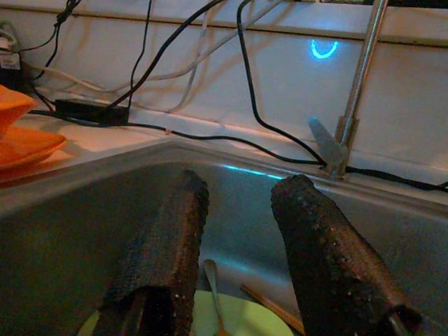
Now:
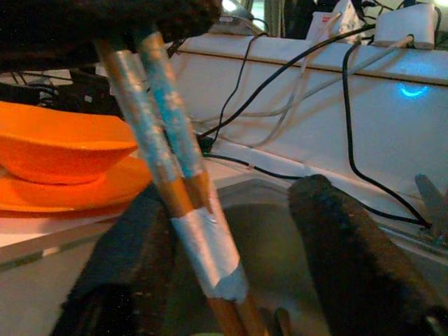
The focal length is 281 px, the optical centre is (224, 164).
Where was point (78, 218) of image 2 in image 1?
out of view
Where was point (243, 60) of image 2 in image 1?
[146, 21]
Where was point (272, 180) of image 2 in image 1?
[189, 141]
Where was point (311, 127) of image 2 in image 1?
[221, 85]
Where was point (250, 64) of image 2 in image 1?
[156, 25]
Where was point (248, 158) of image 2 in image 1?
[165, 123]
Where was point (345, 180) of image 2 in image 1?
[256, 134]
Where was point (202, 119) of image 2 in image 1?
[113, 88]
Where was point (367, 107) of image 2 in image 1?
[268, 61]
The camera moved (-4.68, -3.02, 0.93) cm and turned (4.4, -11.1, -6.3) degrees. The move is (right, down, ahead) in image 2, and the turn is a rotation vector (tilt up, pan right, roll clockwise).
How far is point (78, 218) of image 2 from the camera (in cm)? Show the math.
In image 1: out of view, so can't triangulate
Estimated depth ≈ 24.7 cm
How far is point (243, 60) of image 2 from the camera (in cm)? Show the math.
In image 1: (146, 21)
Lens distortion: small
With the camera's turn undone = (146, 21) rotated by (-4.4, 11.1, 6.3) degrees = (218, 46)
Parallax in x = 218 - 243 = -25 px
Pixels from centre = 218 - 224 = -6 px
Depth = (focal length * move right - pixels from centre * move ahead) / parallax = (281 * (-4.68) - (-6) * 0.93) / (-25) = (-1315.08 - (-5.58)) / (-25) = -1309.5 / (-25) = 52.4 cm
